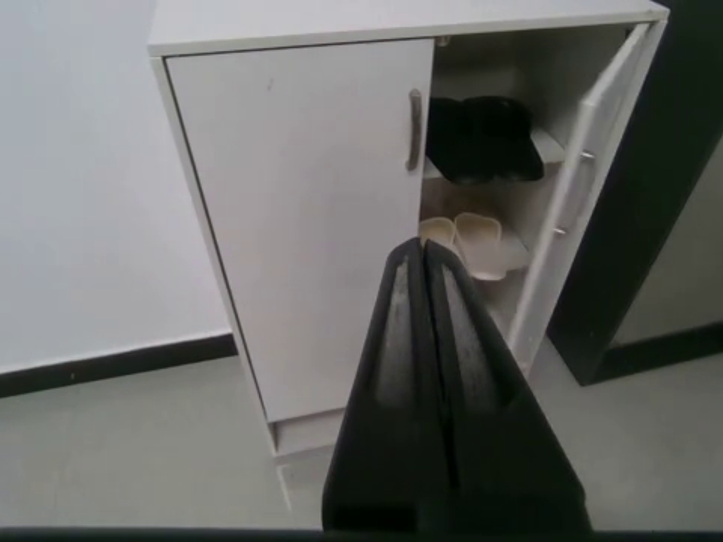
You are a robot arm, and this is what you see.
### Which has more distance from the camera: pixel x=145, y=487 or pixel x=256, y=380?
The more distant is pixel x=145, y=487.

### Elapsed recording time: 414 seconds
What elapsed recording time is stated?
The stated elapsed recording time is 414 seconds.

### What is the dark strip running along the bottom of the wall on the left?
A baseboard.

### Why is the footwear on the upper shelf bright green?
The footwear on the upper shelf is black, not bright green.

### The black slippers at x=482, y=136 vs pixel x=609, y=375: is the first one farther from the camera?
no

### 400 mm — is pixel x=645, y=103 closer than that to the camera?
no

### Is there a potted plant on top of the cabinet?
No, there is not.

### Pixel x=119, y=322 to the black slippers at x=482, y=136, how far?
Straight line: 853 mm.

